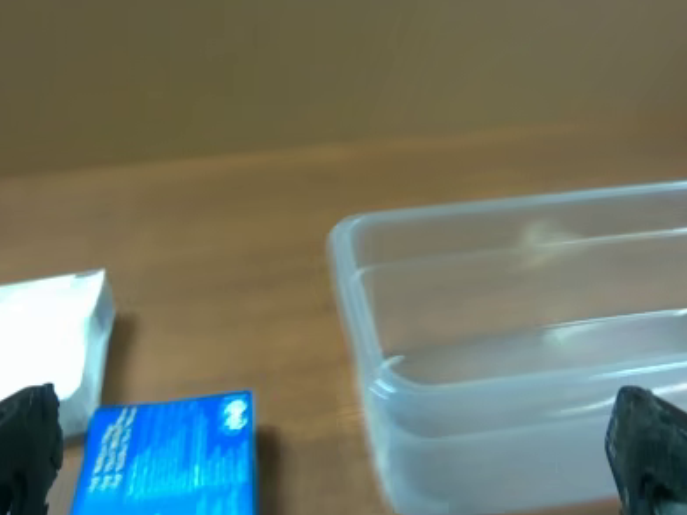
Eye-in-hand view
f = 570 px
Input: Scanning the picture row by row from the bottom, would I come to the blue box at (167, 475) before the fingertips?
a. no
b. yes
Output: b. yes
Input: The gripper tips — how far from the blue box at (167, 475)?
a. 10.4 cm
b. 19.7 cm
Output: b. 19.7 cm
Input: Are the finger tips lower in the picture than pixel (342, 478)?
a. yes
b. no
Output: b. no
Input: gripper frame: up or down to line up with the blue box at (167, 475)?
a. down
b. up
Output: a. down
